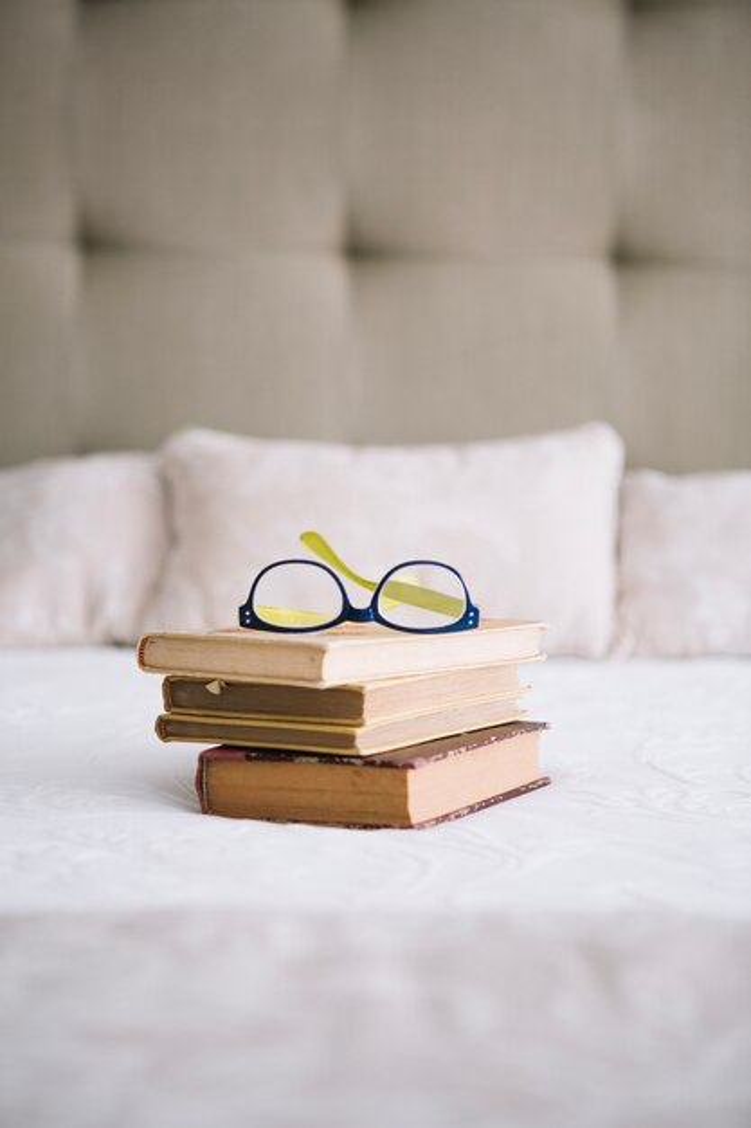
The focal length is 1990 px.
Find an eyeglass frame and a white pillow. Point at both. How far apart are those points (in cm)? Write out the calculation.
Eyeglass frame: pixel (352, 609), depth ≈ 115.2 cm
White pillow: pixel (397, 518), depth ≈ 202.4 cm
Offset across the image ≈ 8.1 cm
Depth offset = 202.4 - 115.2 = 87.2 cm
Distance = √(offset across the image² + depth offset²) = √(8.1² + 87.2²) = 87.6 cm
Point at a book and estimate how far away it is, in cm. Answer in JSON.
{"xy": [334, 651], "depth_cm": 107.0}
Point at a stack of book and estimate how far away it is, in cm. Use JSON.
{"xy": [352, 721], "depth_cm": 108.5}
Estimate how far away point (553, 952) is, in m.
0.924
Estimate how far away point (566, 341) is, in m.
2.418
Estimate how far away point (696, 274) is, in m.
2.429
